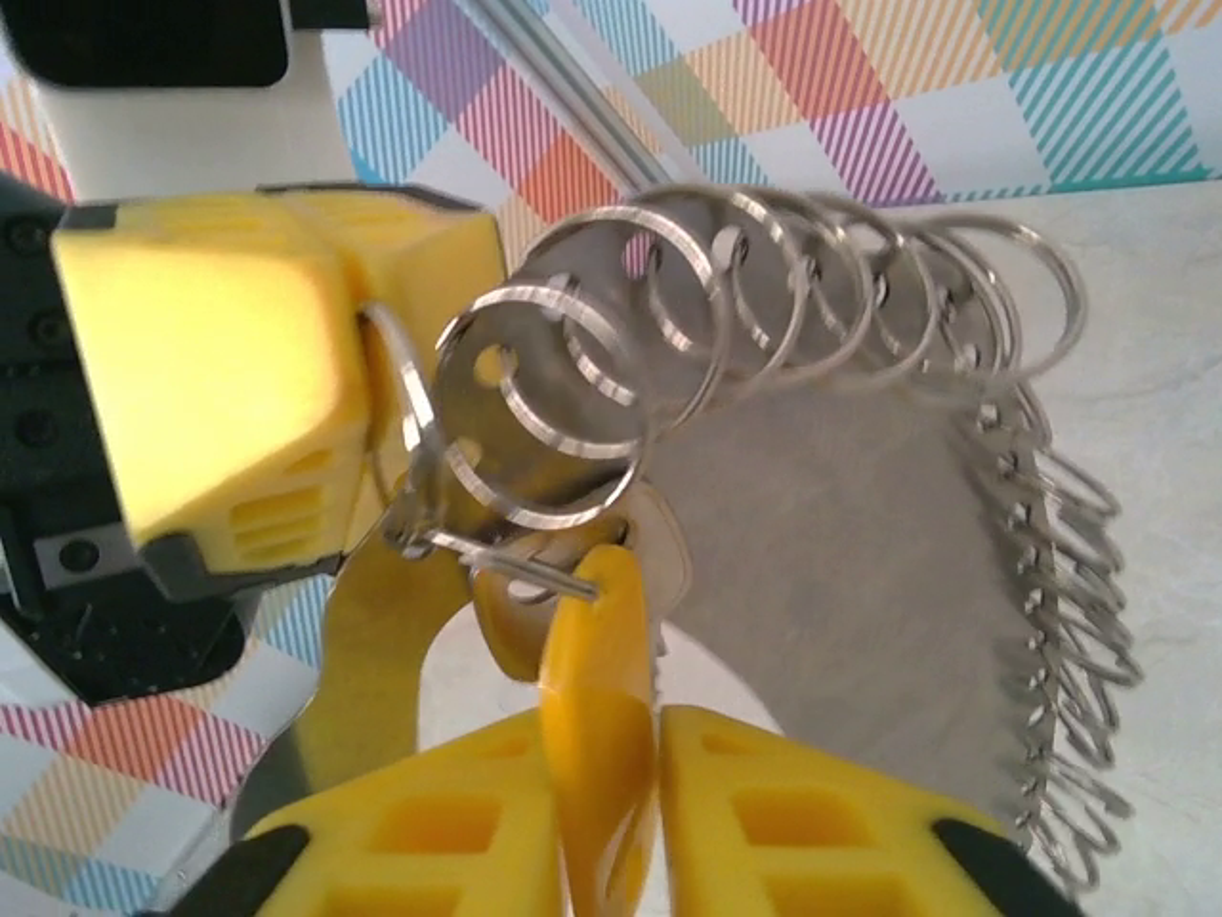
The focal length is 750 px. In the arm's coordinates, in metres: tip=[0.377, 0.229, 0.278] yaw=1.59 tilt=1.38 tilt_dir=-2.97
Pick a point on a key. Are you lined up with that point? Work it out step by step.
Key: pixel (596, 707)
Spot straight below the gripper: (613, 744)
Gap right in the image ≈ 0.012 m (measured parallel to the ground, though from here the point appears left of the landing spot)
Gap up in the image ≈ -0.008 m (measured parallel to the ground, though from here the point appears above the landing spot)
Image right, in the arm's axes = (cos(yaw), sin(yaw)) = (cos(1.59), sin(1.59)) = (-0.019, 1.000)
Image up, in the arm's axes = (-sin(yaw), cos(yaw)) = (-1.000, -0.019)
Move = gap right × image right + gap up × image up = 0.012 × (-0.019, 1.000) + (-0.008) × (-1.000, -0.019) = (0.008, 0.012) m
New position = tip + move = (0.377, 0.229) + (0.008, 0.012) = (0.385, 0.241) m
Distance to move = √(0.008² + 0.012²) = 0.014 m
Lined up (within 0.02 m)? 0.014 < 0.02, so yes
